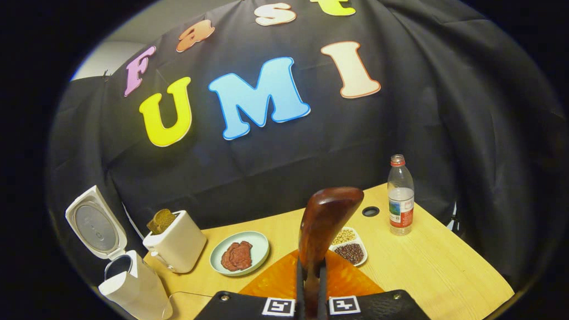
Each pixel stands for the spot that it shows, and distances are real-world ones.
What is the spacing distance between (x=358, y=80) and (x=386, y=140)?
29.8cm

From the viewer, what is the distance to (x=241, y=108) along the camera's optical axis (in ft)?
2.156

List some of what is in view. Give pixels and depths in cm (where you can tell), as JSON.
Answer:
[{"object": "light wooden table", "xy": [451, 282]}, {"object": "red cap", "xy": [397, 164], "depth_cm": 31.0}, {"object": "dark reddish-brown wooden spoon", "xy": [323, 221], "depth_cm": 8.4}]

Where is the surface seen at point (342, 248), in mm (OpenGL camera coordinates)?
(138, -245, -367)

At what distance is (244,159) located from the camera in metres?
0.696

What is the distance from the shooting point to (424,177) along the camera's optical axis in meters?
0.556

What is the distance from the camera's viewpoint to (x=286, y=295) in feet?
0.223

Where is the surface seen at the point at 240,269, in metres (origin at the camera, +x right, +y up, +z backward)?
(-0.130, -0.323, -0.379)

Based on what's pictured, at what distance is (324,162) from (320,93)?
0.299 metres

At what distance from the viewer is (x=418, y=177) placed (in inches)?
22.62

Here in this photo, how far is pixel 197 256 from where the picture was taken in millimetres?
481

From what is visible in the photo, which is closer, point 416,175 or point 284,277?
point 284,277

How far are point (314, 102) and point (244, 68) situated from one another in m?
0.330

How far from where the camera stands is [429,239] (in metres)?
0.270

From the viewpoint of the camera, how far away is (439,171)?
0.507 m

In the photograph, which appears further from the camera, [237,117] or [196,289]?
[237,117]

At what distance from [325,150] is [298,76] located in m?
0.344

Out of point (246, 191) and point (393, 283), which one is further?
point (246, 191)
